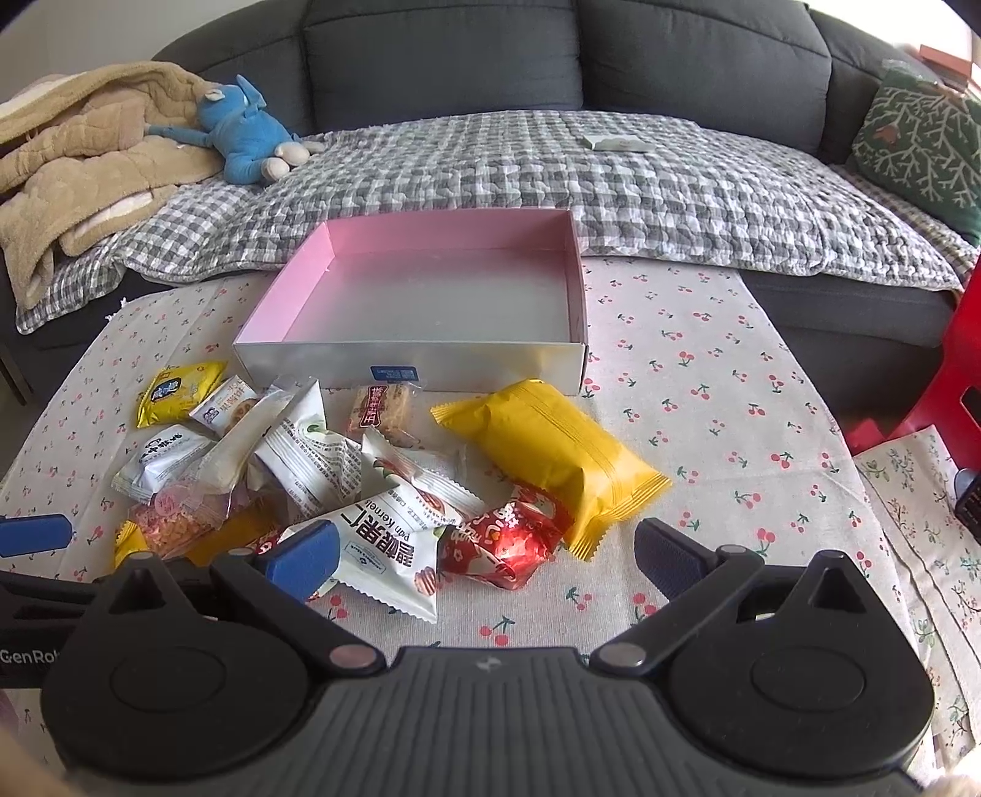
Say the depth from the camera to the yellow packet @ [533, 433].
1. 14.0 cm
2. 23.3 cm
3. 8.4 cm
2

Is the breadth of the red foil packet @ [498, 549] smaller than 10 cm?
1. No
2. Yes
2

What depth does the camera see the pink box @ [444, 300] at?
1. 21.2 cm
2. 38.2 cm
2

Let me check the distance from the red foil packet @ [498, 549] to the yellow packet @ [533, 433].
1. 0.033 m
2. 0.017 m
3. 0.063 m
3

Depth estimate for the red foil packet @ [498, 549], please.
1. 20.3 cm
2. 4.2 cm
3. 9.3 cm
1

